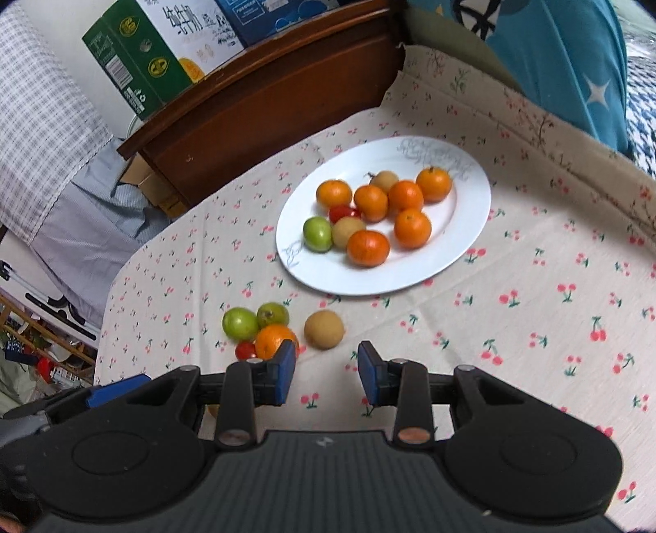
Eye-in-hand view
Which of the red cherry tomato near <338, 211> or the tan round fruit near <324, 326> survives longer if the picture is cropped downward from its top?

the tan round fruit

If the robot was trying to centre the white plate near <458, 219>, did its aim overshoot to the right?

no

